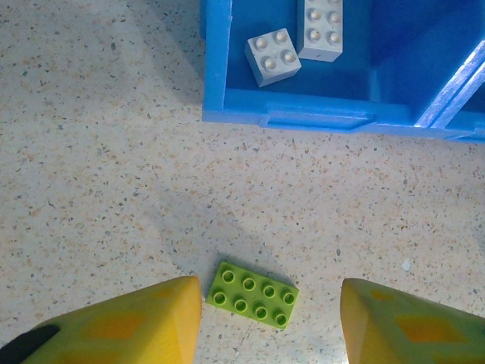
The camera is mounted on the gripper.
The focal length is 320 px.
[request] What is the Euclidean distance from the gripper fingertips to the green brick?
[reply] Roughly 149 millimeters
